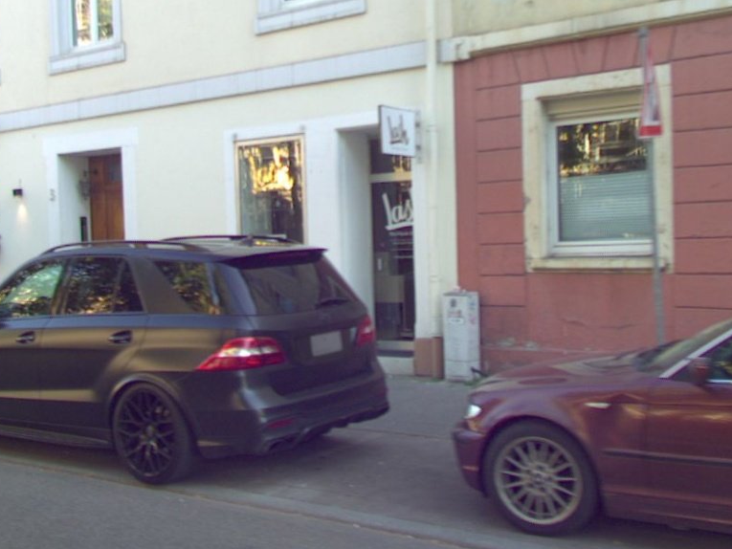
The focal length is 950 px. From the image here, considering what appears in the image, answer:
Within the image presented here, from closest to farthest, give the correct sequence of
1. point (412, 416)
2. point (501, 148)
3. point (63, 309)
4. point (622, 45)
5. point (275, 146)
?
point (63, 309), point (412, 416), point (622, 45), point (501, 148), point (275, 146)

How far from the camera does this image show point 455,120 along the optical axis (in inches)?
415

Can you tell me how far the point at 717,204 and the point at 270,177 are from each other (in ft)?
17.4

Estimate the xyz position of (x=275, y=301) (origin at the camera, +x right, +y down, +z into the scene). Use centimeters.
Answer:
(-64, 18, 658)

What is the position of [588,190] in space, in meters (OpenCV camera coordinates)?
(2.28, -0.84, 10.11)

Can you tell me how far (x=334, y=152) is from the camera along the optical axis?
11.4 meters

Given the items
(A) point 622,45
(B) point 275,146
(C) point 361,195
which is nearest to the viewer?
(A) point 622,45

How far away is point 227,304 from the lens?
619 cm

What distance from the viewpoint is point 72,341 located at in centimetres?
706

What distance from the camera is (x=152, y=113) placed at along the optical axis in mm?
12818

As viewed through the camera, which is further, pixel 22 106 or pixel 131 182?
pixel 22 106

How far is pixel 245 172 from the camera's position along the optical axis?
483 inches

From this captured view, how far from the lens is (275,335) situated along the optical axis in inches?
258

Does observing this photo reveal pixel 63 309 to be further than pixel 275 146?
No

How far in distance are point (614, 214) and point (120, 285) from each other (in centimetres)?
530

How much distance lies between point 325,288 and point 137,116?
706cm

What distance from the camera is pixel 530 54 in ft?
32.9

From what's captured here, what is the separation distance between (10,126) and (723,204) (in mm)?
10323

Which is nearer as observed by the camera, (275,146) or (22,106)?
(275,146)

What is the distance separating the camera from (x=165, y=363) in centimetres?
649

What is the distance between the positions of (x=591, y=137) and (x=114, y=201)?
692cm

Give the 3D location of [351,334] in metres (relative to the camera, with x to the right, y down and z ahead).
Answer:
(-0.12, 0.43, 7.09)

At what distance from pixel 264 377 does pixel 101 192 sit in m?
8.79
